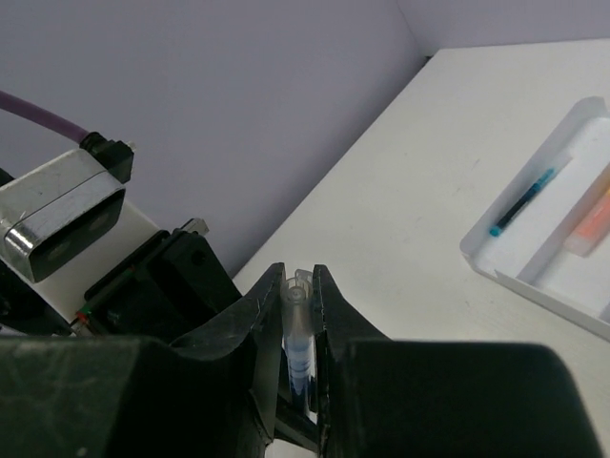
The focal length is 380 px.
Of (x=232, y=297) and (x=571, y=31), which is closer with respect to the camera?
(x=232, y=297)

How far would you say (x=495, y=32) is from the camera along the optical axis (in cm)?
68.0

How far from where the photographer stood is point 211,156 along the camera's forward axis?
711 millimetres

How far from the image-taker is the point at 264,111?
734mm

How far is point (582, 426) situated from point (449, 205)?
52.6 cm

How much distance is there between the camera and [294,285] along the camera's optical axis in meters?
0.137

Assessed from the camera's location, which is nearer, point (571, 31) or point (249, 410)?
point (249, 410)

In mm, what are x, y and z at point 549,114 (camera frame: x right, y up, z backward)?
(326, 155, -510)

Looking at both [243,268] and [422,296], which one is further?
[243,268]

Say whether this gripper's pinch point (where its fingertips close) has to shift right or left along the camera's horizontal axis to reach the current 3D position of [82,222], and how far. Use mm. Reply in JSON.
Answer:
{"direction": "left", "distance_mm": 78}

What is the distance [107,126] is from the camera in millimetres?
611

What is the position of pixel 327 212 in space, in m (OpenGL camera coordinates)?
(0.026, 0.026, -0.693)

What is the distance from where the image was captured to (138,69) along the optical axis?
1.988 feet

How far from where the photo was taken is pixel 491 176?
20.04 inches

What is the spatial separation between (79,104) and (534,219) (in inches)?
26.32

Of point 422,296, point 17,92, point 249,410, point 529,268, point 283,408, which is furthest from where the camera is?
point 17,92

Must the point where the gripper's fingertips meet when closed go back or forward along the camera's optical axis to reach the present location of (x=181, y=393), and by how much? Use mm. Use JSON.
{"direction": "back", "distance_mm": 105}

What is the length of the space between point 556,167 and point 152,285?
0.481 m

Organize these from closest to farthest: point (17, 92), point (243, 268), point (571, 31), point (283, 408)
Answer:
1. point (283, 408)
2. point (17, 92)
3. point (571, 31)
4. point (243, 268)

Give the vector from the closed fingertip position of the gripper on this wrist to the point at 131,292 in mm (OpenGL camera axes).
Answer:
(-71, -9, -8)

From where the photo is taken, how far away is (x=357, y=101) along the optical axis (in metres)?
0.830

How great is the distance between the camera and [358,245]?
58.9cm

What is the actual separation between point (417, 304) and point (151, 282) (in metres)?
0.370

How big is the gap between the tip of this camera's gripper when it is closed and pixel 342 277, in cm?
43.1

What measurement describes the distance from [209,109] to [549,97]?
1.805ft

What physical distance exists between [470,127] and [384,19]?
36.7 cm

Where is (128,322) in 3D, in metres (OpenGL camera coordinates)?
(-0.077, -0.040, -0.154)
